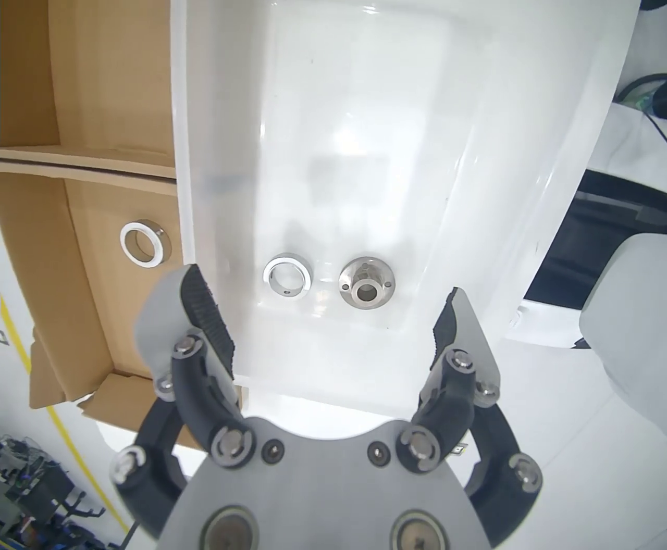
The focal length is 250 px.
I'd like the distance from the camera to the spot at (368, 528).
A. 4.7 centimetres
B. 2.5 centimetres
A.
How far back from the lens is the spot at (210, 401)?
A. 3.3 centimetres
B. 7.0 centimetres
B.
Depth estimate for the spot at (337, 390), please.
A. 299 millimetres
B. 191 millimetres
A.
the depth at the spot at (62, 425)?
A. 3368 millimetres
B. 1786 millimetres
B.
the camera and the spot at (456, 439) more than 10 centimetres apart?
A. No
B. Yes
A.
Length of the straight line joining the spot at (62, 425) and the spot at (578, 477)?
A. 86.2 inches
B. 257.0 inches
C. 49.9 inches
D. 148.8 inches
D.
